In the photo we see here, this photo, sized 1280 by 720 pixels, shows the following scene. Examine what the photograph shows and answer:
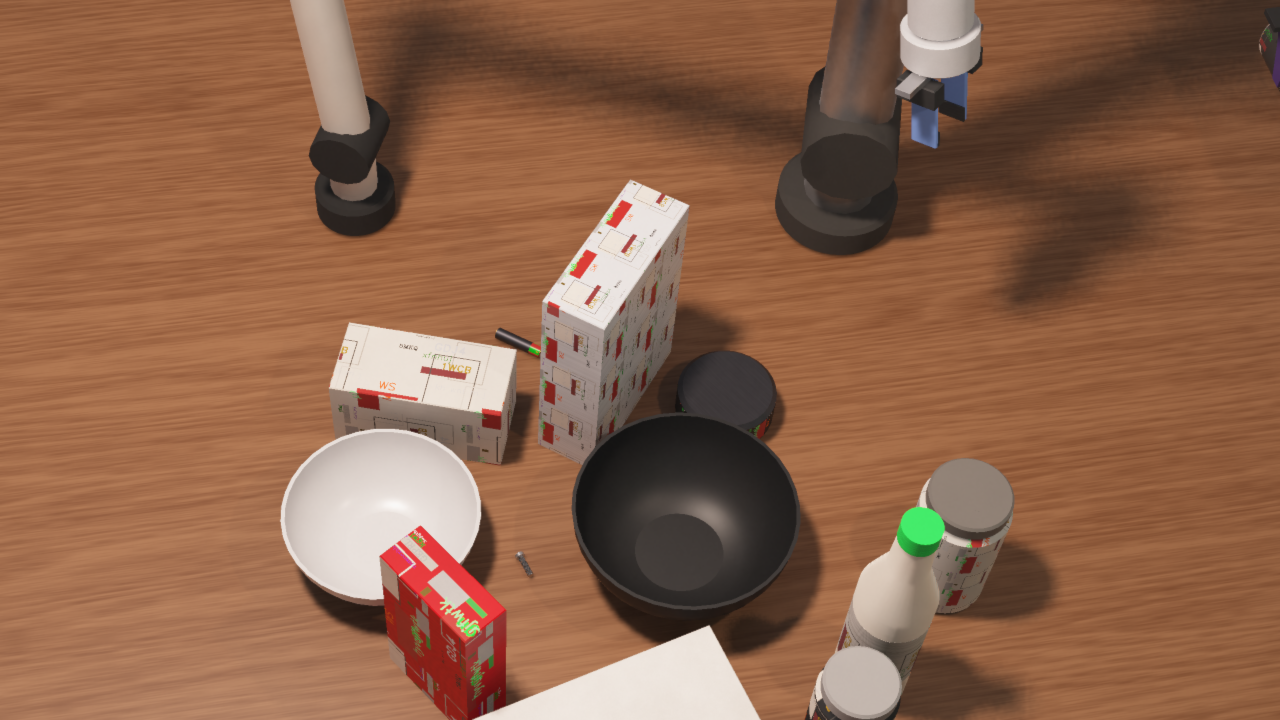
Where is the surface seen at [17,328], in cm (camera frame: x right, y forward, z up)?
(-54.0, 158.1, 2.7)

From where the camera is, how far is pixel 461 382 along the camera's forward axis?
4.873 feet

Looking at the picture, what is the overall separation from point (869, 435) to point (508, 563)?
33.4 cm

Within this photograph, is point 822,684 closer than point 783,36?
Yes

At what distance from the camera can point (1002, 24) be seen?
6.181 feet

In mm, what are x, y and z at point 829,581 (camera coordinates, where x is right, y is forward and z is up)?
(154, 1485, -181)

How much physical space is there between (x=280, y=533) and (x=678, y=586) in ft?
1.069

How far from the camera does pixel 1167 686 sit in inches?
57.01

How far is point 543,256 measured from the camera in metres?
1.665

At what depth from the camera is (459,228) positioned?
1678 millimetres

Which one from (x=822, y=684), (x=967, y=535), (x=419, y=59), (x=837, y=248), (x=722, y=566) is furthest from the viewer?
(x=419, y=59)

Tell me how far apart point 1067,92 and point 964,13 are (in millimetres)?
540

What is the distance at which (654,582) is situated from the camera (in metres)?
1.469

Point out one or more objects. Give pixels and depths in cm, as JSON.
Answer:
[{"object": "battery", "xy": [518, 342], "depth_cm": 159.4}, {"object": "bowl", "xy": [375, 507], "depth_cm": 149.3}]

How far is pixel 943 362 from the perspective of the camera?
1.623m

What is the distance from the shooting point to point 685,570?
1478 millimetres

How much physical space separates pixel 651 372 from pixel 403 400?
0.227 meters

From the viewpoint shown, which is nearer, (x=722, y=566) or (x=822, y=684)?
(x=822, y=684)
